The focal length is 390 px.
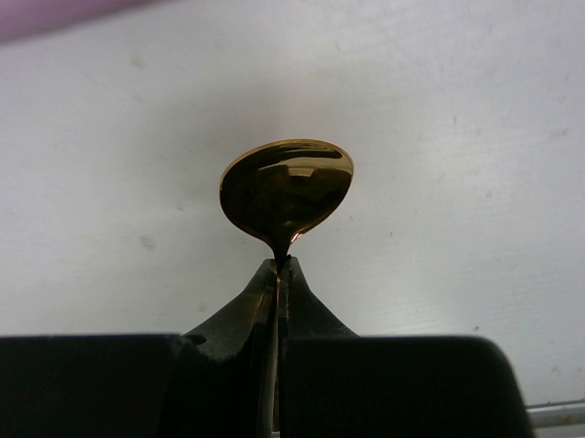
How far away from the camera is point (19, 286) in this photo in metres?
0.203

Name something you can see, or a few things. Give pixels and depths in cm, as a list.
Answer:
- gold spoon [287, 187]: 13.6 cm

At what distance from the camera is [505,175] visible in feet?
0.564

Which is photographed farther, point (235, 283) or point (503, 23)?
point (235, 283)

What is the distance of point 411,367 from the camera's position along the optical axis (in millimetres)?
32

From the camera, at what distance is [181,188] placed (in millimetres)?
175

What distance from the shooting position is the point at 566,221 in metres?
0.183

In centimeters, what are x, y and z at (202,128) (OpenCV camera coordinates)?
(-3.8, -3.8, 16.2)

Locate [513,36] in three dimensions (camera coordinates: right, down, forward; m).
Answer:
(0.084, -0.070, 0.144)

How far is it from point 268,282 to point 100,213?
0.110m

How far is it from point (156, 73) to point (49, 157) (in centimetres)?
6.3

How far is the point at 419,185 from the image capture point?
0.174 m

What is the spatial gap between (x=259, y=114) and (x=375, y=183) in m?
0.060

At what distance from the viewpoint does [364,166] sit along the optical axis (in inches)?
6.69

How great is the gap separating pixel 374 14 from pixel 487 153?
77 millimetres

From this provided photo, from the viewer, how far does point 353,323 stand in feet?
0.702

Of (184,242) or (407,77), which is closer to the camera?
(407,77)

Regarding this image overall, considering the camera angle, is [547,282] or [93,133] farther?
[547,282]
